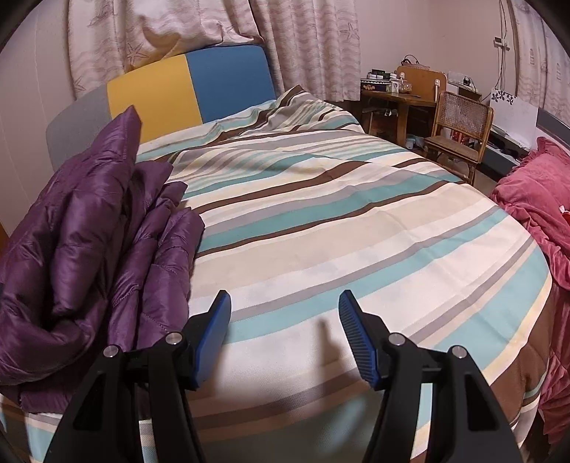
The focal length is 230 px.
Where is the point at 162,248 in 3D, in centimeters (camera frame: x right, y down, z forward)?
(-10.6, 1.4, 17.6)

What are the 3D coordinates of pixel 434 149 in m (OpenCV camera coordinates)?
(0.871, -0.484, 1.056)

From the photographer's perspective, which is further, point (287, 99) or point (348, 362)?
point (287, 99)

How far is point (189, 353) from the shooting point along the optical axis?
68 millimetres

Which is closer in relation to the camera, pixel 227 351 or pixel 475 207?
pixel 227 351

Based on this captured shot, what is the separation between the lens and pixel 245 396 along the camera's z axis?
0.357 feet

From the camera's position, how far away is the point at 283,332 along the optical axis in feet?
0.470

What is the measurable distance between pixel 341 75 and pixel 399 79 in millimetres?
628

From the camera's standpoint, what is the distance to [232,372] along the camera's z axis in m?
0.122

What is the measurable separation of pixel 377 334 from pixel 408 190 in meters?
0.244

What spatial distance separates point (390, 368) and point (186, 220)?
0.204 metres

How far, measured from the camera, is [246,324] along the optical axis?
0.150 m

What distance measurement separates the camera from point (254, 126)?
0.835m

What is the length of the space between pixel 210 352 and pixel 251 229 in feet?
0.531

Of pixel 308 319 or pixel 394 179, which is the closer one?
pixel 308 319

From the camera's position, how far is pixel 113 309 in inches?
4.52

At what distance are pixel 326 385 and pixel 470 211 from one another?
0.890 feet

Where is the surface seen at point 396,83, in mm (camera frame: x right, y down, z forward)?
(781, -1044, 1201)

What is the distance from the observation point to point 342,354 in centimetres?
12.6

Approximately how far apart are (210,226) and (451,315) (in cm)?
24.7

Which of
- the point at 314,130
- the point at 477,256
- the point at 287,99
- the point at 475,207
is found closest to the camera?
the point at 477,256

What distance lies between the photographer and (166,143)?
77.1 centimetres

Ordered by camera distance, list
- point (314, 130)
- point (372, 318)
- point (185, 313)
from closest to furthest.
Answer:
1. point (372, 318)
2. point (185, 313)
3. point (314, 130)
